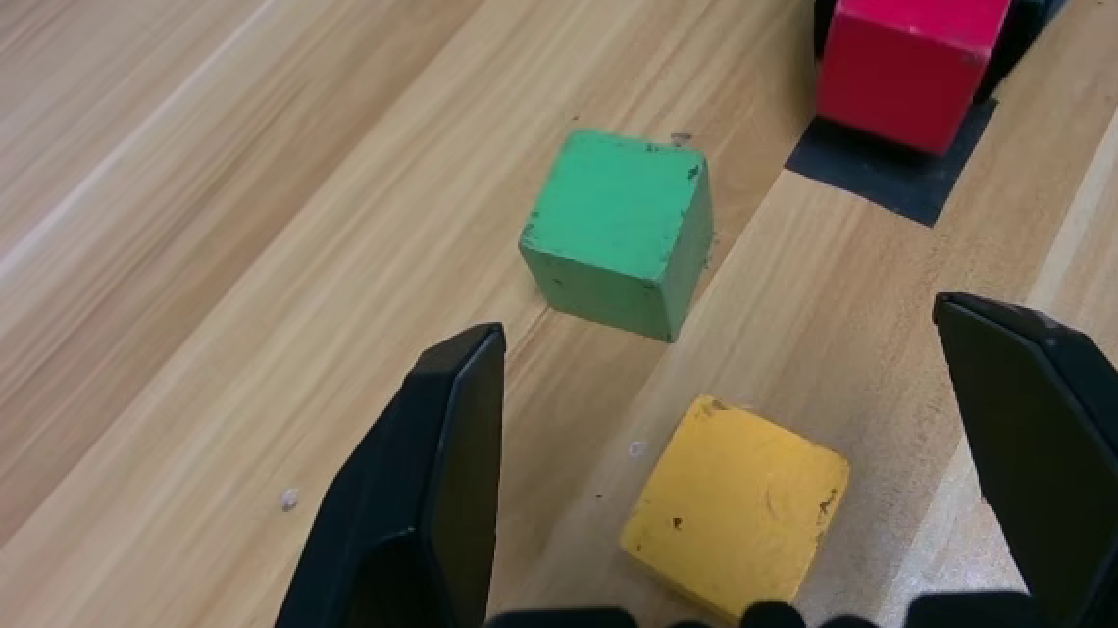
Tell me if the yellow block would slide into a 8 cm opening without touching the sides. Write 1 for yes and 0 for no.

1

